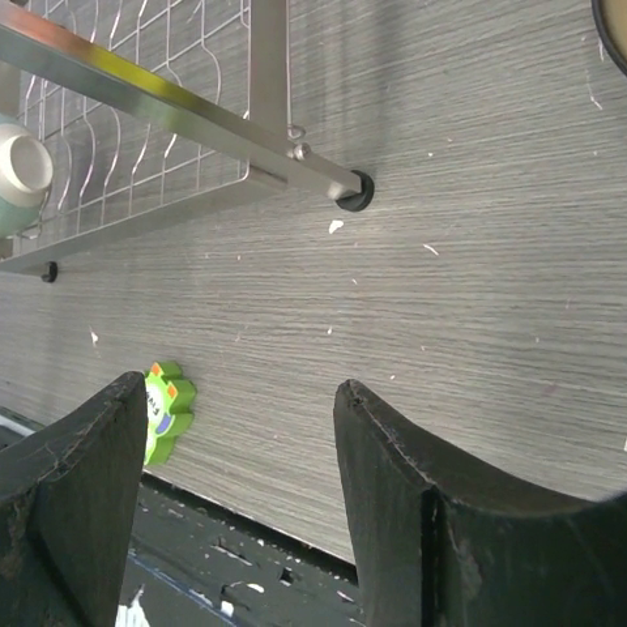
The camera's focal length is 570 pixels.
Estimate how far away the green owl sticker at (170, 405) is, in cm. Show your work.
True size ≈ 6.8 cm
Edge pixels: (170, 362), (170, 452)
Size in the image = 452 - 362 = 90 px
Depth = focal length · true size / size in the image = 570 · 6.8 / 90 = 43.1 cm
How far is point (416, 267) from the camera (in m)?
0.30
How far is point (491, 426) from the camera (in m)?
0.27
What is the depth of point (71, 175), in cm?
57.6
